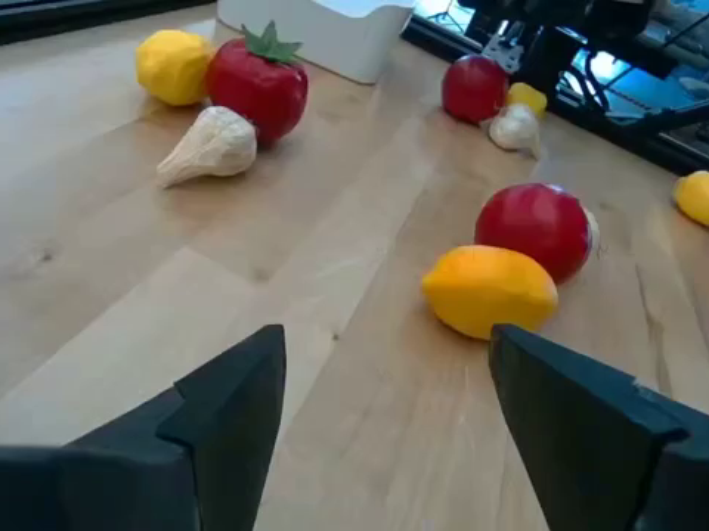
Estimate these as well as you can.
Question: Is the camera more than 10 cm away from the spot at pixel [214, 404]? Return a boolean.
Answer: False

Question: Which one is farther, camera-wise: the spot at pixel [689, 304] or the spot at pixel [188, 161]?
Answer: Probably the spot at pixel [689, 304].

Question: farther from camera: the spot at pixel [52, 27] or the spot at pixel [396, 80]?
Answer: The spot at pixel [396, 80] is deeper.

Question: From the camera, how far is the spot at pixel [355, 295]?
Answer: 26.5 cm or so.

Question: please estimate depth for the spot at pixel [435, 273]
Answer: I'd say 25.9 cm.

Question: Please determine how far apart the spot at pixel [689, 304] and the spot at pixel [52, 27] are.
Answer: Looks like 54.1 cm.

